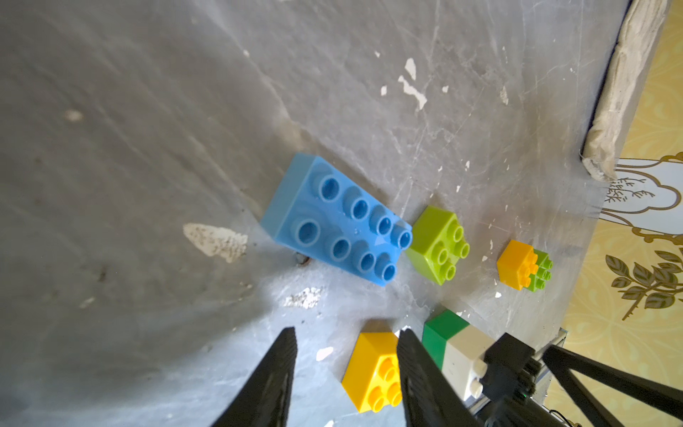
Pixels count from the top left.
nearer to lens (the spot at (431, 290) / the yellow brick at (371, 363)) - The yellow brick at (371, 363)
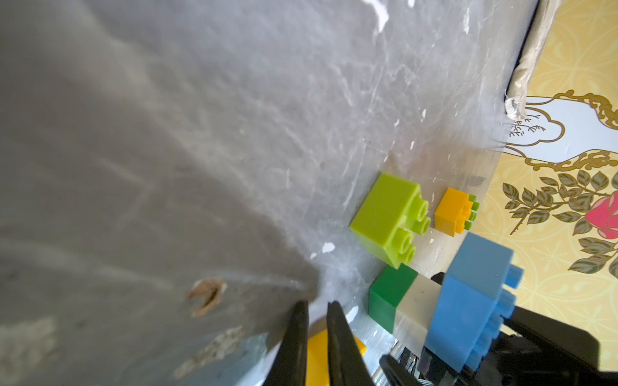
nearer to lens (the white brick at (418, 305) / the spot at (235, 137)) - The spot at (235, 137)
